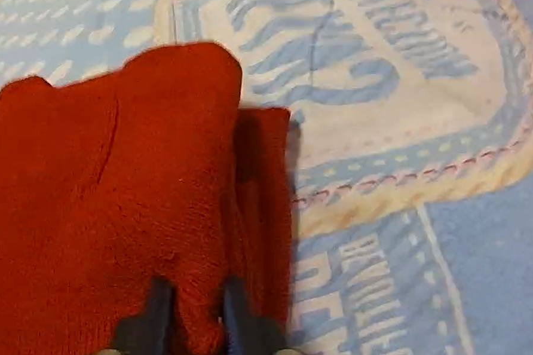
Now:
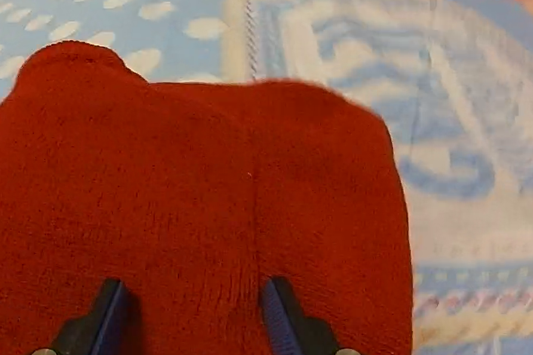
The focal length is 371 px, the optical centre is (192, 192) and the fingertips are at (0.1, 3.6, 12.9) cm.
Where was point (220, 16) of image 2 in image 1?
[151, 23]
